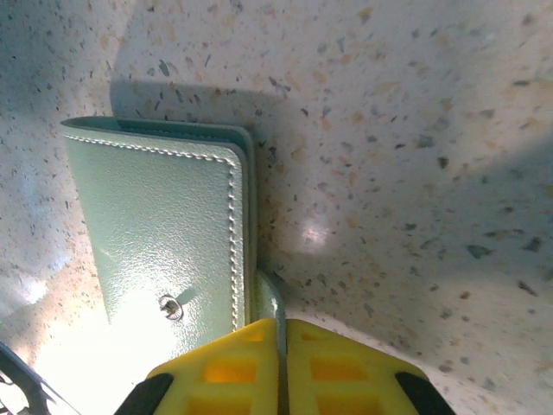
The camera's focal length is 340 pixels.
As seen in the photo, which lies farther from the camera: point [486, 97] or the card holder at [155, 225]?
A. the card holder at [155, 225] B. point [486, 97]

A.

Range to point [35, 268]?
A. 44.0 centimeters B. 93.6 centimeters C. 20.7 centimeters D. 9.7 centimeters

C.

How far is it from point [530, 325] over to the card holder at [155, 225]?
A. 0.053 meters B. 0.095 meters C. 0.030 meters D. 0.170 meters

B.

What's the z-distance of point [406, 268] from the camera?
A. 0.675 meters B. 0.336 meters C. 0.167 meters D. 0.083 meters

D.

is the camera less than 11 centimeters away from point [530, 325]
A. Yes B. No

A.

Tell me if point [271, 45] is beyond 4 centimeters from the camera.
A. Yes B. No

A.

